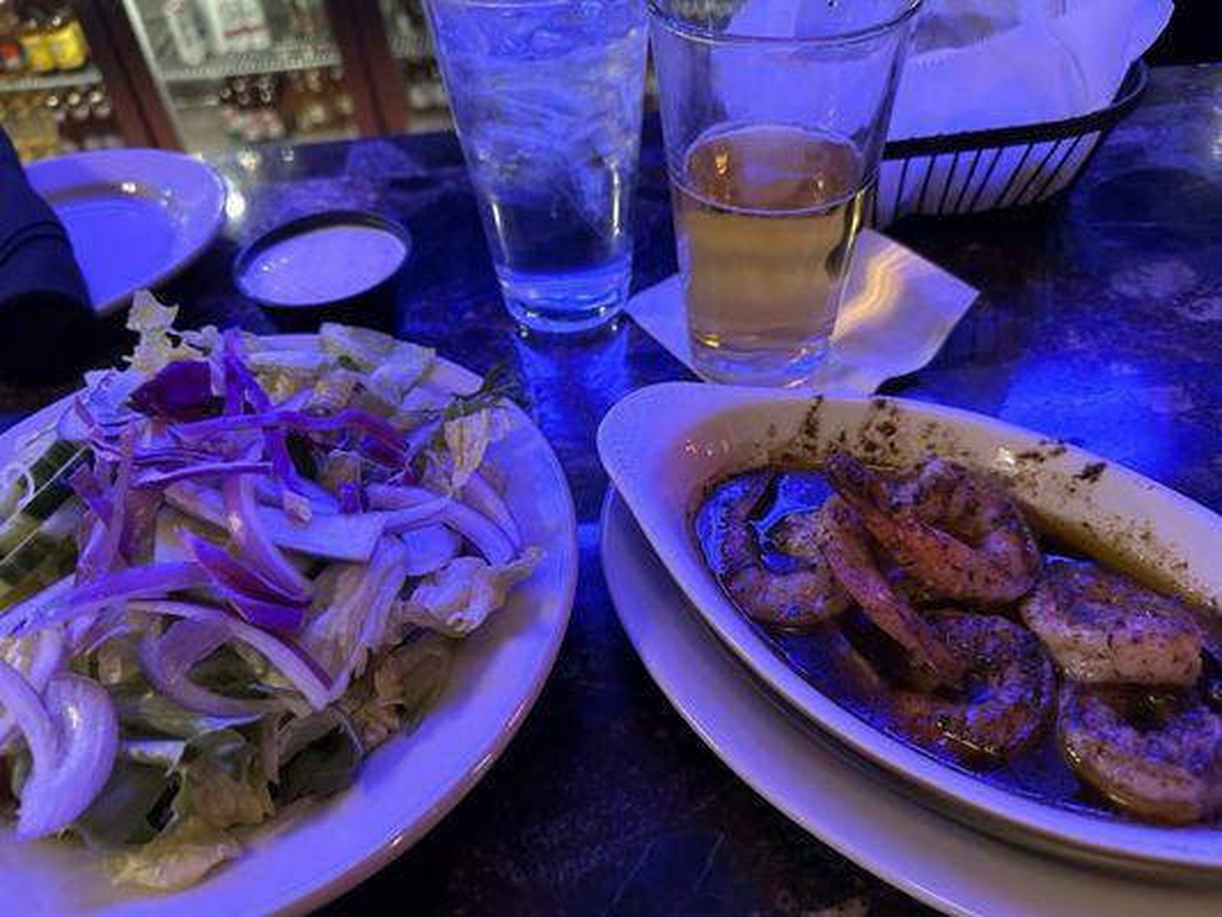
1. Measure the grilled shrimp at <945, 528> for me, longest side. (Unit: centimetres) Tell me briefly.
In real life, the grilled shrimp at <945, 528> is about 7.8cm long.
